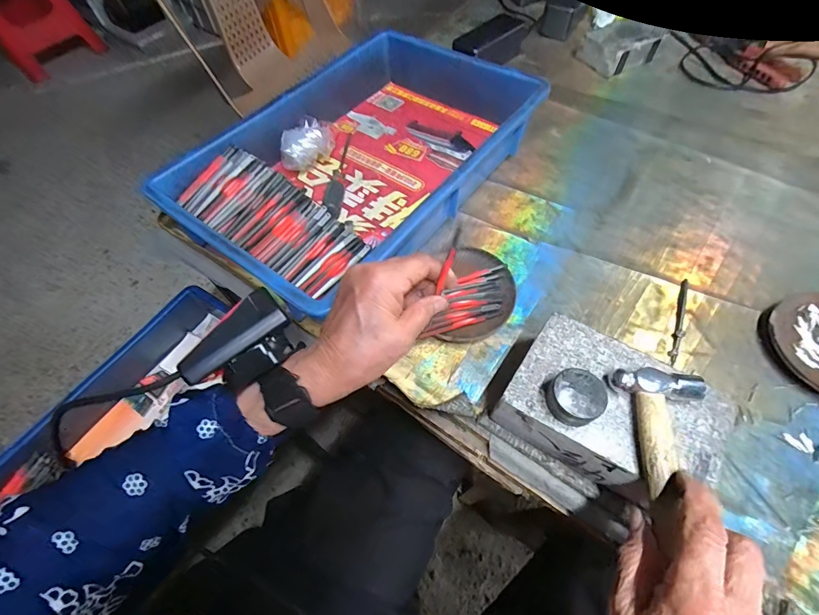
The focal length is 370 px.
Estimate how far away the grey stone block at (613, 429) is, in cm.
30.4
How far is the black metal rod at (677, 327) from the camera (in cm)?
37.5
